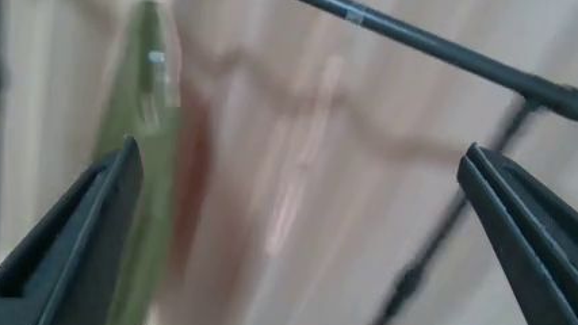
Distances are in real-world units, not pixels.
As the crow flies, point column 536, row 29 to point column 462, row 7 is 10.0 cm.
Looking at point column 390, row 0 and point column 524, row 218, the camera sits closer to point column 524, row 218.
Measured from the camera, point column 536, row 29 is 58.7 cm away.
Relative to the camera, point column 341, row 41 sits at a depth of 63.9 cm.
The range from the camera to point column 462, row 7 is 59.0 cm.
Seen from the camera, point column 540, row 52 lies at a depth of 60.0 cm.
